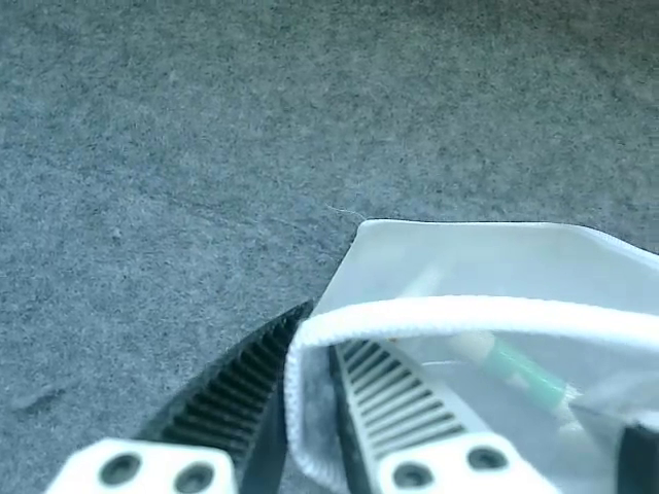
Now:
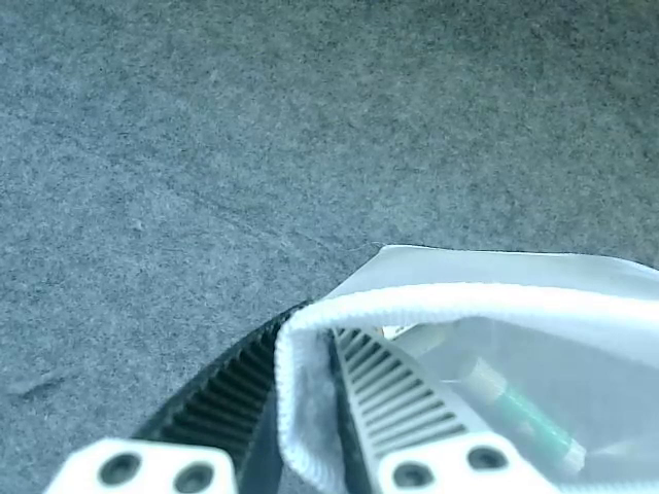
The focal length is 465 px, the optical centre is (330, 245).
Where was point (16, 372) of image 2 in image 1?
[18, 389]
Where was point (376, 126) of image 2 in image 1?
[338, 103]
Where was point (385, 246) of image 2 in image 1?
[363, 223]
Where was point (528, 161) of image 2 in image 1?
[495, 117]
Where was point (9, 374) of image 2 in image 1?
[12, 392]
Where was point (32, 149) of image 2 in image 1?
[6, 173]
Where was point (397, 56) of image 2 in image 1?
[352, 31]
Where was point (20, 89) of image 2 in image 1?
out of view
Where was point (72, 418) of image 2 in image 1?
[77, 427]
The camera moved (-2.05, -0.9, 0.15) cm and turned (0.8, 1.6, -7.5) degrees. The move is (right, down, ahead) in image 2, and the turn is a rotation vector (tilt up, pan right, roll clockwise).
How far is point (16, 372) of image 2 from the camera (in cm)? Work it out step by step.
Same point in image 1: (18, 389)
Lens distortion: small
Corrected for the turn = (18, 389) rotated by (-0.8, -1.6, 7.5) degrees = (-20, 355)
Parallax in x = -20 − 16 = -36 px
Pixels from centre = -20 − 330 = -350 px
Depth = (focal length × move right − pixels from centre × move ahead) ÷ parallax = (465 × (-2.05) − (-350) × 0.15) ÷ (-36) = (-953.25 − (-52.5)) ÷ (-36) = -900.75 ÷ (-36) = 25.0 cm
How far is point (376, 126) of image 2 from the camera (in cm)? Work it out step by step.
Same point in image 1: (338, 103)
Lens distortion: small
Corrected for the turn = (338, 103) rotated by (-0.8, -1.6, 7.5) degrees = (343, 112)
Parallax in x = 343 − 376 = -33 px
Pixels from centre = 343 − 330 = 13 px
Depth = (focal length × move right − pixels from centre × move ahead) ÷ parallax = (465 × (-2.05) − 13 × 0.15) ÷ (-33) = (-953.25 − 1.95) ÷ (-33) = -955.2 ÷ (-33) = 28.9 cm
